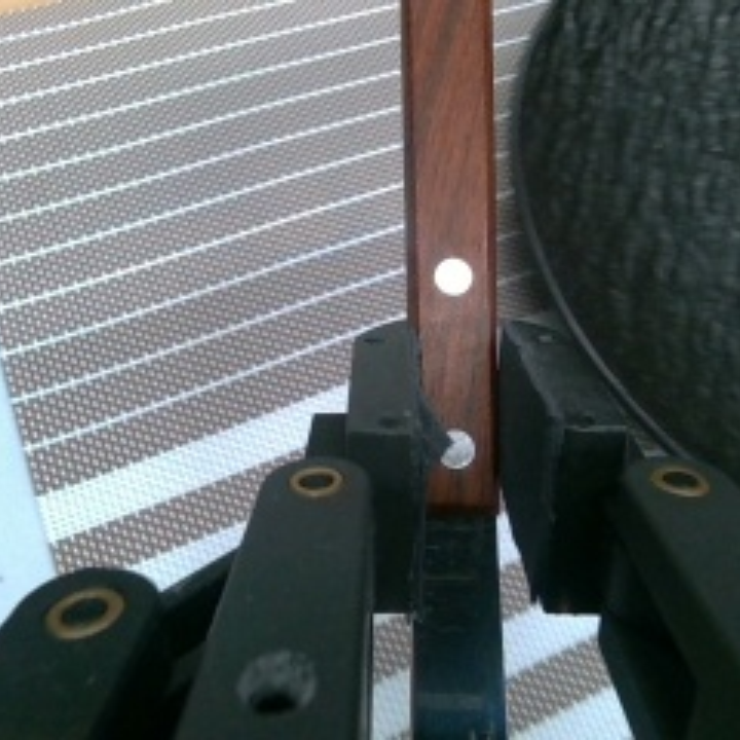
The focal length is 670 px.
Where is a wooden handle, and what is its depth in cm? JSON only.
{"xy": [457, 217], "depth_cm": 10.0}
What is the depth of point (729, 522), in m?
0.067
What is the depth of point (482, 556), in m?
0.092
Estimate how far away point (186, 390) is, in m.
0.168
